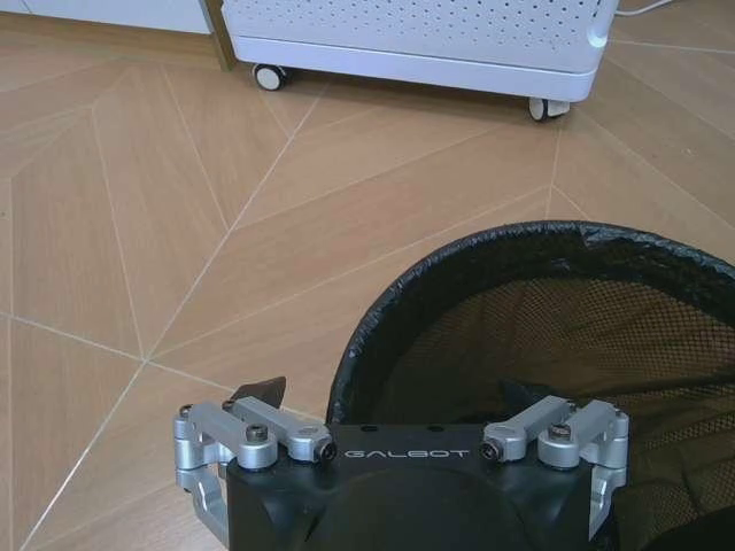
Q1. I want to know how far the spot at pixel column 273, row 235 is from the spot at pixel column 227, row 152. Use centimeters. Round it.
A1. They're about 20 centimeters apart.

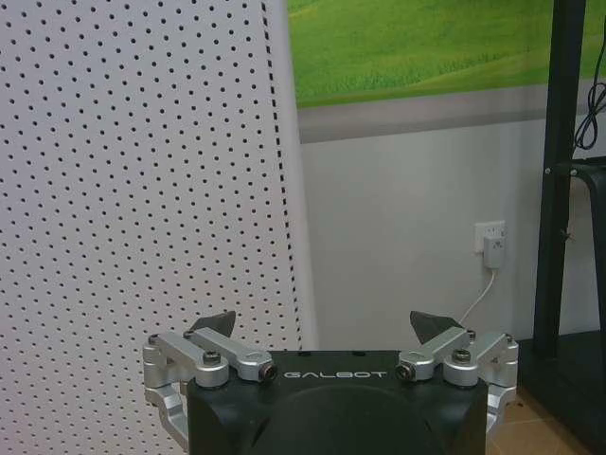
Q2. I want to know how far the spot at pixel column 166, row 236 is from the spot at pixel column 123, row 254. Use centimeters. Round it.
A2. They're about 6 centimeters apart.

